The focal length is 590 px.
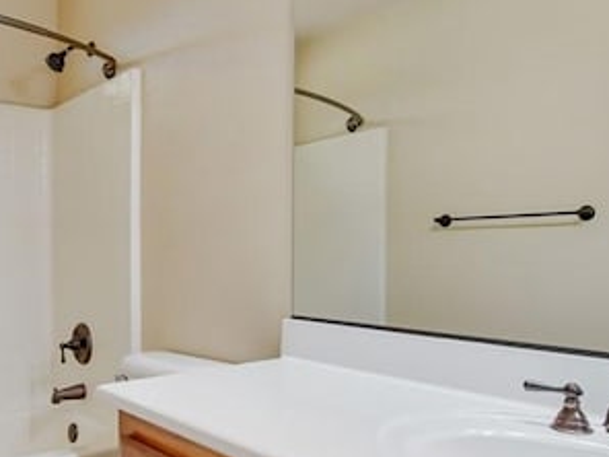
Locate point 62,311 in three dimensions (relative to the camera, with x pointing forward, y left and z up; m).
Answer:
(2.52, 1.09, -0.38)

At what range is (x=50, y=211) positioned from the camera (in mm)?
2676

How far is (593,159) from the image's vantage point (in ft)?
3.71

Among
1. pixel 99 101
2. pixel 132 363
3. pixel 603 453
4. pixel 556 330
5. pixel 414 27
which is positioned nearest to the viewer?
pixel 603 453

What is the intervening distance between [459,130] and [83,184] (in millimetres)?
1666

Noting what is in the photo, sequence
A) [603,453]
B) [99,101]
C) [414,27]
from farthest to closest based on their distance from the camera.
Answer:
1. [99,101]
2. [414,27]
3. [603,453]

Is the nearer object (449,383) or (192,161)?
(449,383)

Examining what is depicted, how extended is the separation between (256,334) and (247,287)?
0.44 ft

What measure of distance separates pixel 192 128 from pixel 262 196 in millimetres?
404

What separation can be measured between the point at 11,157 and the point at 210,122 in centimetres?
129

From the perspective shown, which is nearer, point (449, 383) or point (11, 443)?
point (449, 383)

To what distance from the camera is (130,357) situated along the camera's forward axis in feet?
6.04

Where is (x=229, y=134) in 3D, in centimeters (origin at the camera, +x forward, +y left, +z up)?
(175, 23, 27)

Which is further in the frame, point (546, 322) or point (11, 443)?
point (11, 443)

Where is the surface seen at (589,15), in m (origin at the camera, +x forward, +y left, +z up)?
(1.15, -0.49, 0.37)

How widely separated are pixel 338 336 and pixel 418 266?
9.8 inches

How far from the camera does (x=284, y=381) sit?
1265mm

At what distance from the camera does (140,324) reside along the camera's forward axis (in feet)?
6.71

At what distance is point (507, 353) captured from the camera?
1.15m

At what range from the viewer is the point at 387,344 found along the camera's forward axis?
4.35 ft

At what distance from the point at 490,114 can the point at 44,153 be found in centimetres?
212

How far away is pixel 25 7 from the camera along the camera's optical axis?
265 cm

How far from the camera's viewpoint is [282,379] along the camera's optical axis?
128 centimetres
